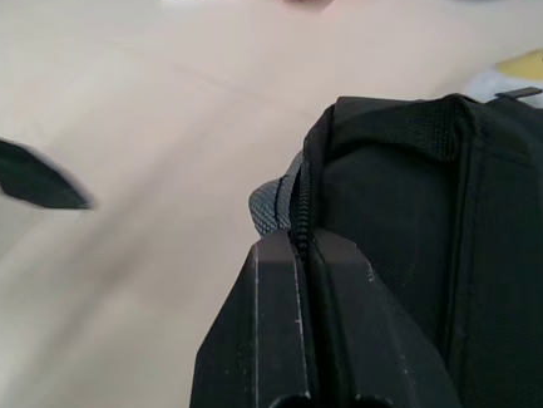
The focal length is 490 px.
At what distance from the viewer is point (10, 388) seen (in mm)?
248

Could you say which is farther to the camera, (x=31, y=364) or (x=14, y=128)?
(x=14, y=128)

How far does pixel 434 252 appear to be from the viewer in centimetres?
11.6

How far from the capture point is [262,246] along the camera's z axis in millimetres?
86

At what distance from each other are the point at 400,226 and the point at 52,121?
345mm

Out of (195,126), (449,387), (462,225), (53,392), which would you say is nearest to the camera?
(449,387)

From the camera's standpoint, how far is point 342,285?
72 mm

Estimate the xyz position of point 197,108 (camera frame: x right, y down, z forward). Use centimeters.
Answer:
(-5.6, -7.1, 36.5)

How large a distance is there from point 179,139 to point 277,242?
27.2 centimetres

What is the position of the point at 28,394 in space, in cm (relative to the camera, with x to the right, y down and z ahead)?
(-12.4, 9.7, 24.4)

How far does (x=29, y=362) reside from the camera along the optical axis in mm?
256

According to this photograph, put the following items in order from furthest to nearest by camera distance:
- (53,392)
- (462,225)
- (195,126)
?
1. (195,126)
2. (53,392)
3. (462,225)

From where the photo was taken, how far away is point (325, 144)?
128 millimetres

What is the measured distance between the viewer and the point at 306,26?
0.406m

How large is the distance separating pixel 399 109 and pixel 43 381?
22.1 cm

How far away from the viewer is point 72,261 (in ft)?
0.964

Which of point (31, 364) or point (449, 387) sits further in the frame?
point (31, 364)

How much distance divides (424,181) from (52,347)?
0.725 ft

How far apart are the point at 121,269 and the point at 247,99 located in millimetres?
155

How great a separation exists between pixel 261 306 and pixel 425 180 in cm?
7.5

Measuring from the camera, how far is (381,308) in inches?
2.71

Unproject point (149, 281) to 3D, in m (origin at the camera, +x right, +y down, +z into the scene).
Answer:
(-0.069, 0.044, 0.274)

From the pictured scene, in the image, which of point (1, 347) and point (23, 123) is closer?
point (1, 347)
